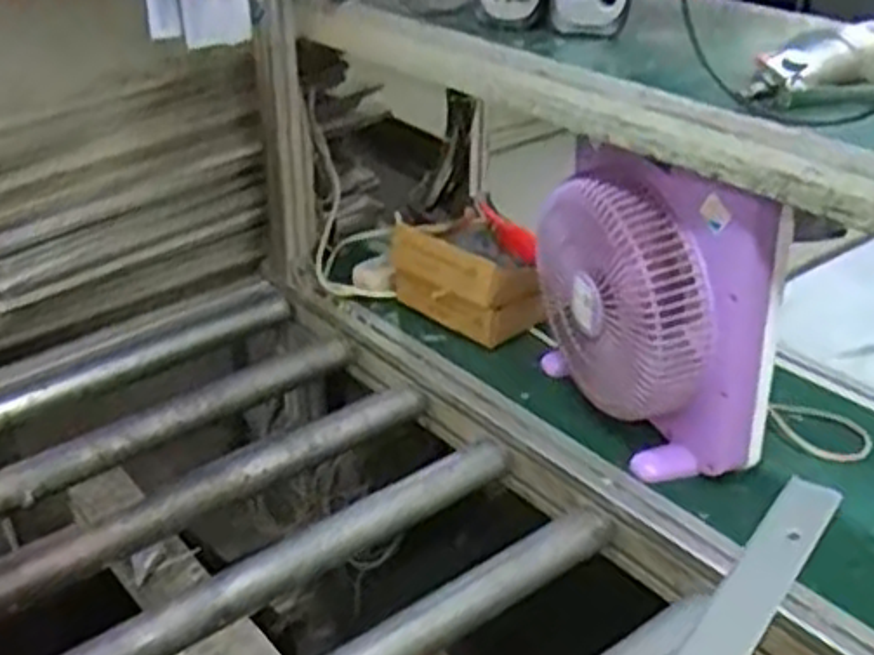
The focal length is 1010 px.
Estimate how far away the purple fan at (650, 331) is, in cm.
99.8
